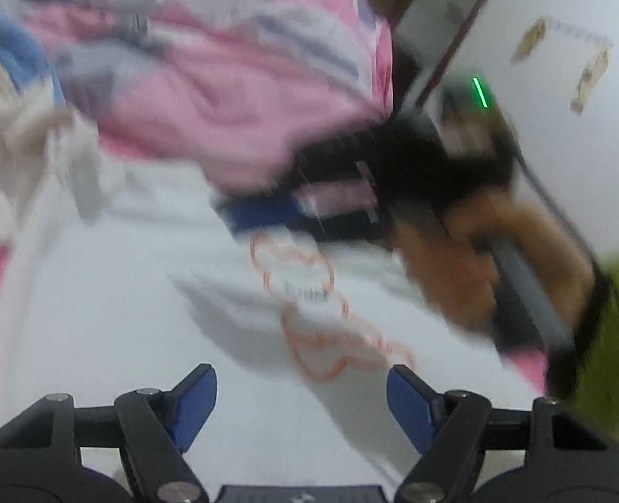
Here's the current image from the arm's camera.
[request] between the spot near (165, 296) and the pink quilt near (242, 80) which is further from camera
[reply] pink quilt
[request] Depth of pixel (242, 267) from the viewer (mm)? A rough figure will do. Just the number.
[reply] 348
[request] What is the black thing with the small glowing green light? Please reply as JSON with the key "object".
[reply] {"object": "hand-held gripper device"}
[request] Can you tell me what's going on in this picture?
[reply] A blurry view past a gripper's jaws shows someone's hand holding a black device over a white surface with orange outlines, with pink and grey bedding heaped behind it.
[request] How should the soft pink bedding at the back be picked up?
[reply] Pinch a loose fold of the fabric firmly and lift it slowly so it doesn't drag other things along.
